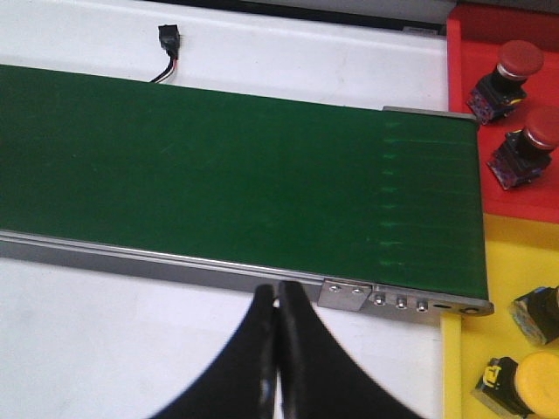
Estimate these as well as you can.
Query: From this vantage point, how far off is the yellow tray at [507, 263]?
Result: 366 millimeters.
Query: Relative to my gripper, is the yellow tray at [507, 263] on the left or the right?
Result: Right.
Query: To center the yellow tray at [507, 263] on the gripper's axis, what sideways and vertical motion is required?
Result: Right 190 millimeters; down 108 millimeters.
